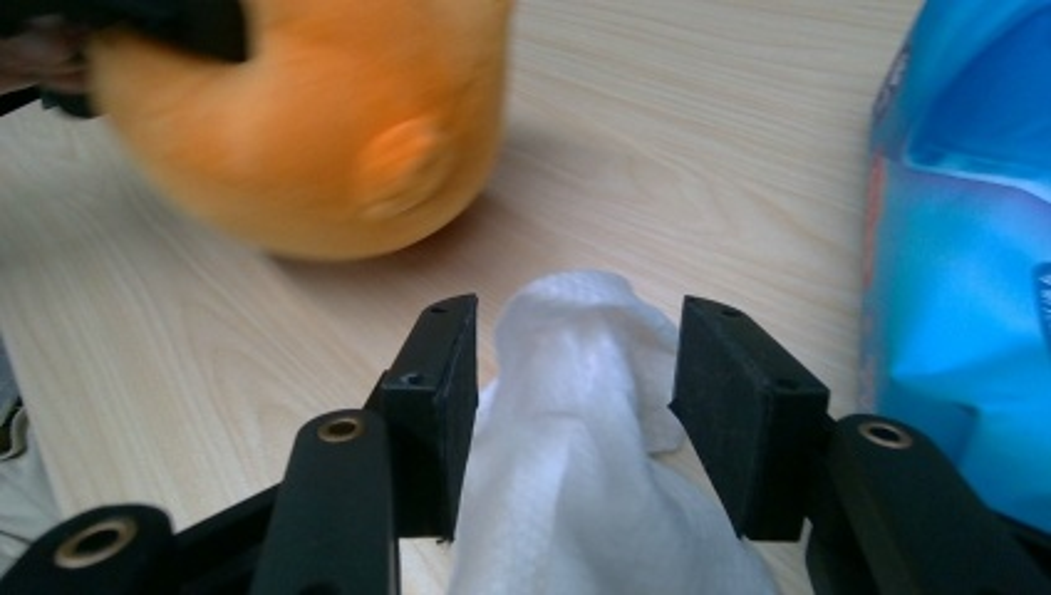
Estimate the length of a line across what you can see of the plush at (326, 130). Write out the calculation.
True size ~ 12.3 cm
Endpoints: (117, 130), (499, 130)
Size in the image = 499 - 117 = 382 px
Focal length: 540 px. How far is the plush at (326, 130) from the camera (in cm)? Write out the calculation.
Distance = focal length * true size / size in the image = 540 * 12.3 / 382 = 17.4 cm
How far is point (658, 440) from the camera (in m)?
0.150
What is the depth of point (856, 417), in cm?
7.1
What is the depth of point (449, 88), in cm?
16.7
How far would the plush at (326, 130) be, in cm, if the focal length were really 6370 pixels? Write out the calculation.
Distance = focal length * true size / size in the image = 6370 * 12.3 / 382 = 205.1 cm
